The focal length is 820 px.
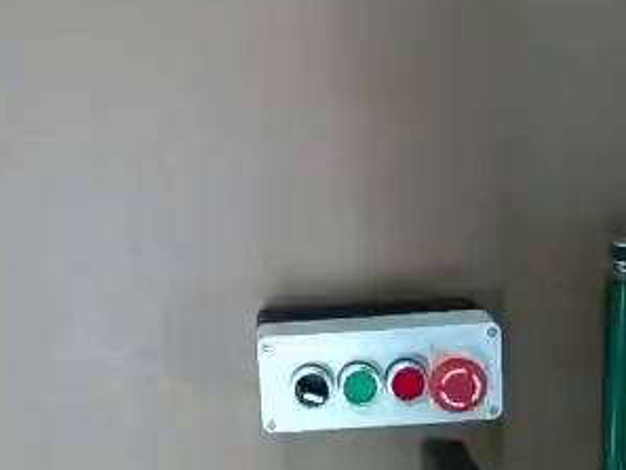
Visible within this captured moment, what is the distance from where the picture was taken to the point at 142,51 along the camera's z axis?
59.6 centimetres

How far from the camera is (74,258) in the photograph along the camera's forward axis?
624 mm

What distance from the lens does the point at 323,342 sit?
580mm

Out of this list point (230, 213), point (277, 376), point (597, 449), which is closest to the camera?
point (277, 376)

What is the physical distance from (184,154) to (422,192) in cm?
18.3

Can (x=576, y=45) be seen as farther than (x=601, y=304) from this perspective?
No

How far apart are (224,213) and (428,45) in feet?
0.651

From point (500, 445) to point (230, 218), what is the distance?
0.924 ft

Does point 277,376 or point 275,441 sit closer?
point 277,376

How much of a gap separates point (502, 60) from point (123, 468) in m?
0.436

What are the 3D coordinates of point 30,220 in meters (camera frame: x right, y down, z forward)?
(-0.219, -0.011, 0.615)

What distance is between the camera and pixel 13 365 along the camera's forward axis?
0.637m

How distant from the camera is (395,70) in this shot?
61.3 cm

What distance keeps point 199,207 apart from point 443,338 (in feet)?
0.666

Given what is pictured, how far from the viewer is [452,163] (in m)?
0.630

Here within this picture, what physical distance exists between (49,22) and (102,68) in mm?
52

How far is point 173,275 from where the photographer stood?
0.632m

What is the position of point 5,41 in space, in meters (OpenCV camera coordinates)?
(-0.231, -0.146, 0.587)

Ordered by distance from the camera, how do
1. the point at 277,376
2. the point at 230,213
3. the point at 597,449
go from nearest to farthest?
the point at 277,376 < the point at 230,213 < the point at 597,449

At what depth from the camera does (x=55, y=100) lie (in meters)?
0.599

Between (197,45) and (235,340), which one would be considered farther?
(235,340)

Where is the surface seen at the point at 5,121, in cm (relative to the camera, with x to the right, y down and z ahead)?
(-23.4, -8.7, 59.9)

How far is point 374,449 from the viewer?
0.671 m
